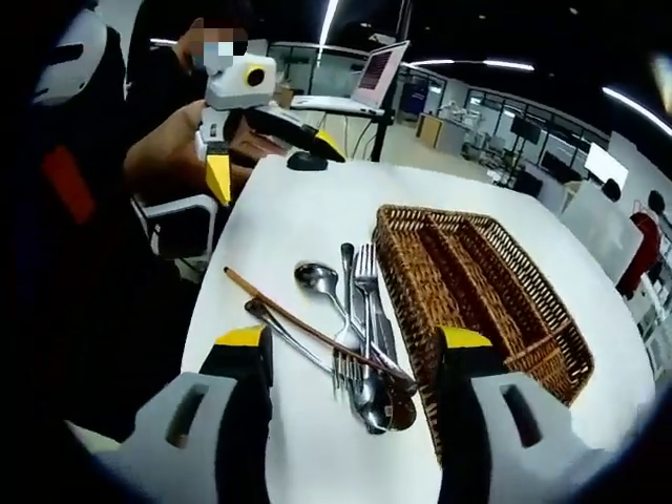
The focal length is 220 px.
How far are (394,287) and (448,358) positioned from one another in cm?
17.1

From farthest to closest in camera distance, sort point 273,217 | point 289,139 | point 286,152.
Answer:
point 273,217
point 286,152
point 289,139

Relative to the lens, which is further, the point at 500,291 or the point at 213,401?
the point at 500,291

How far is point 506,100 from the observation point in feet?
11.644

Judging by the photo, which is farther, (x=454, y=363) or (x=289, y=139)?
(x=289, y=139)

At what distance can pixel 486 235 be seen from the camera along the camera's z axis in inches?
14.89

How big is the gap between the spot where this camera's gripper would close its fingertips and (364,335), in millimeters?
88

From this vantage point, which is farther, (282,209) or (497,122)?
(497,122)

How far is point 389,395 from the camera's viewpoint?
154mm

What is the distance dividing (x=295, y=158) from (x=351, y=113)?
0.738 ft

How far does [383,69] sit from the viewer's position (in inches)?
22.16

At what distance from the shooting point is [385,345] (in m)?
0.198

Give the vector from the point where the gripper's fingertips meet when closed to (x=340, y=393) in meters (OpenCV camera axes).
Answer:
(-0.017, 0.080, 0.027)

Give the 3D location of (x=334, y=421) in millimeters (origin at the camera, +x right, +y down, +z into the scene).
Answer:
(-11, 151, 133)

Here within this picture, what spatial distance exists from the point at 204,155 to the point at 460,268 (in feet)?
1.012

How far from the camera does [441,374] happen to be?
77mm

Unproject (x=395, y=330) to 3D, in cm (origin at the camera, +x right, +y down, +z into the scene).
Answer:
(5.1, 10.1, 21.8)

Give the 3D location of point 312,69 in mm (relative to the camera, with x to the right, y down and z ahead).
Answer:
(-868, -4059, 4294)

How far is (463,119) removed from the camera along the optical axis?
168.89 inches

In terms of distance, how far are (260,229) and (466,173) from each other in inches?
149.92

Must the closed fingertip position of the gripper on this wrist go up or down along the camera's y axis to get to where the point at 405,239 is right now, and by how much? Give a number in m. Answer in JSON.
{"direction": "up", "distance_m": 0.048}

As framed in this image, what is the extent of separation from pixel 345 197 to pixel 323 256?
0.176 metres

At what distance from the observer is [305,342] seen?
0.191 metres

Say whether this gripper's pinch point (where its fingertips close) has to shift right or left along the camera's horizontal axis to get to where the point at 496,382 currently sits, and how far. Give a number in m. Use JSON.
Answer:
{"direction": "right", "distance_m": 0.040}

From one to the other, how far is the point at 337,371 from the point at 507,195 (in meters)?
0.860

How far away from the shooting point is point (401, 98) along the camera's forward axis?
4948 mm

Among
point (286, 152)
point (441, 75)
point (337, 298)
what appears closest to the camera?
point (337, 298)
